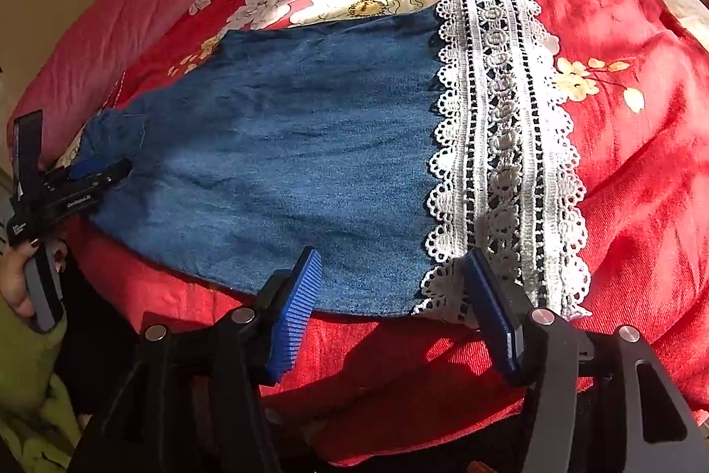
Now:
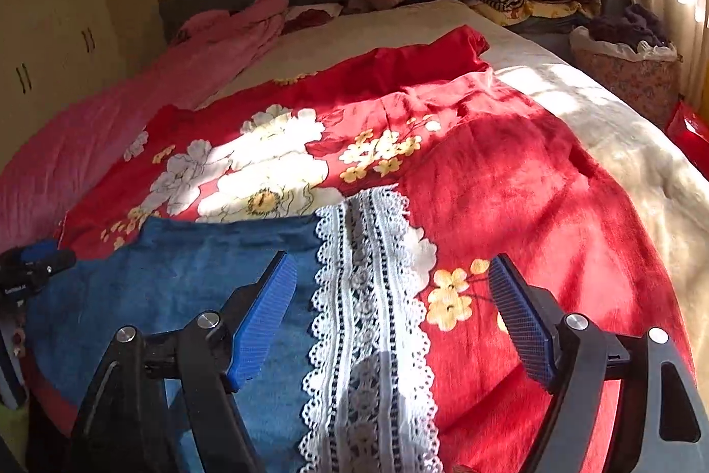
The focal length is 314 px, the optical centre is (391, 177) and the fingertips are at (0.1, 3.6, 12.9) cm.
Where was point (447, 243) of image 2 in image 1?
[568, 37]
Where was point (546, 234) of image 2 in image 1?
[652, 52]
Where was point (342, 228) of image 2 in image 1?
[468, 10]
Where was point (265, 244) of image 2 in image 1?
[374, 29]
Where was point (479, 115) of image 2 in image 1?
out of view
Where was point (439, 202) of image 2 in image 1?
[556, 8]
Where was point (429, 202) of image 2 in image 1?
[546, 6]
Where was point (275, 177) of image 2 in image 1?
out of view
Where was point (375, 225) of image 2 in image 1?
[506, 2]
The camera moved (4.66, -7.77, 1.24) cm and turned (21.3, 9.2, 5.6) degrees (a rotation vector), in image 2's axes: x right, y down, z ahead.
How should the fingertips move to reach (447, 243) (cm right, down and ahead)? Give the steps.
Match in image 1: (568, 37)
Lens distortion: too large to triangulate
Depth by eye ≈ 21.1 cm
Right of the camera ≈ 3.9 cm
Down from the camera ≈ 4.5 cm
From the fingertips = (right, down, depth) - fingertips = (3.9, 4.5, 21.1) - (0.1, 3.6, 12.9) = (3.8, 0.9, 8.2) cm
Between the fingers? no
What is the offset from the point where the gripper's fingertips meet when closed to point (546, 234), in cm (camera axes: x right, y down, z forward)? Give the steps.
Match in image 1: (652, 52)
Lens distortion: too large to triangulate
Depth by eye ≈ 19.1 cm
Right of the camera ≈ 10.5 cm
Down from the camera ≈ 3.8 cm
From the fingertips = (right, down, depth) - fingertips = (10.5, 3.8, 19.1) - (0.1, 3.6, 12.9) = (10.4, 0.2, 6.2) cm
Between the fingers? no
